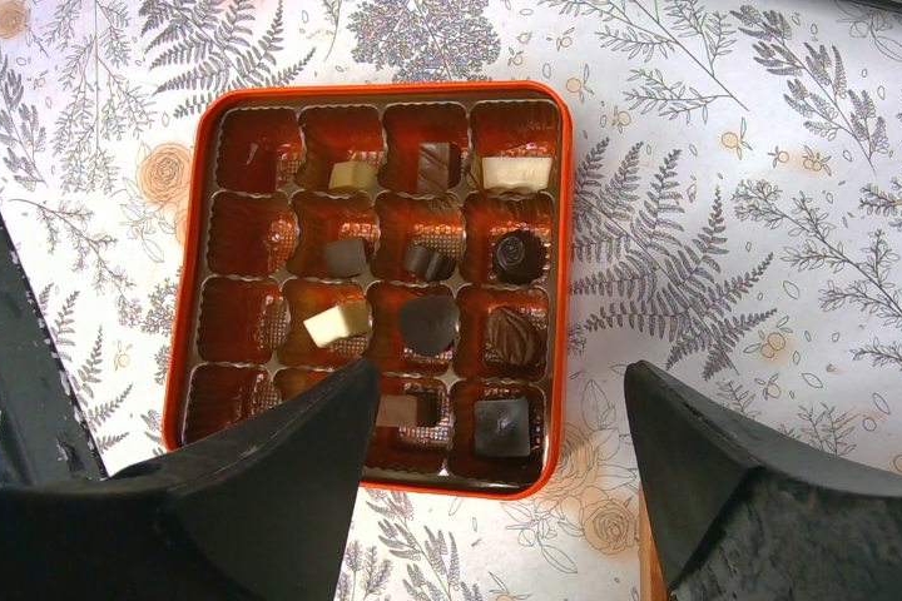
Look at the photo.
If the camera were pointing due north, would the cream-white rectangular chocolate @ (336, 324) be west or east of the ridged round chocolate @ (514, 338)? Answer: West
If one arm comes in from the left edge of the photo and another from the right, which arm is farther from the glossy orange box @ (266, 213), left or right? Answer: Right
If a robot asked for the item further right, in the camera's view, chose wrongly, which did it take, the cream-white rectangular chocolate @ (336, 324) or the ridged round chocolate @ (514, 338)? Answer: The cream-white rectangular chocolate
